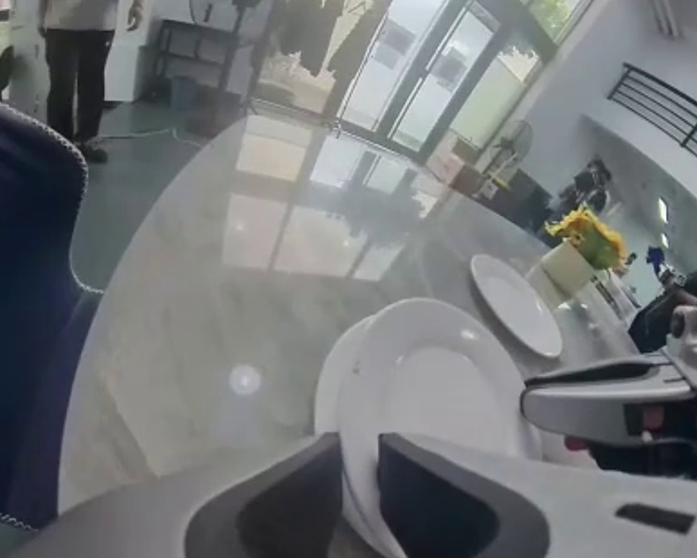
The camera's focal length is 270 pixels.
[request] Between the spot at pixel (184, 378) and the spot at pixel (514, 335), what's closest to the camera?
1: the spot at pixel (184, 378)
2: the spot at pixel (514, 335)
[reply] 1
[request] Not the pixel distance, the real one: how far is the spot at pixel (449, 287) from the spot at pixel (335, 344)?
1: 16 centimetres
2: 36 centimetres
3: 24 centimetres
[reply] 1
[request] I need to know if the spot at pixel (335, 344) is closer than 9 centimetres to the camera.
1: Yes
2: No
[reply] 2
[request] How far does the spot at pixel (436, 411) lie from the point of view of this shot?
1: 8 centimetres
2: 27 centimetres
3: 51 centimetres
4: 14 centimetres
[reply] 4
[request] Compare the depth of the spot at pixel (449, 287) and the spot at pixel (191, 150). Which is farther?
1: the spot at pixel (191, 150)
2: the spot at pixel (449, 287)
[reply] 1
[request] Compute the depth of the spot at pixel (476, 378) in camera coordinates.
1: 12 centimetres
2: 17 centimetres
[reply] 2
[request] How far would I have to move to get from the spot at pixel (514, 335) to the spot at pixel (184, 378) in a straight line?
1: 9 centimetres
2: 16 centimetres
3: 48 centimetres
4: 28 centimetres
[reply] 4
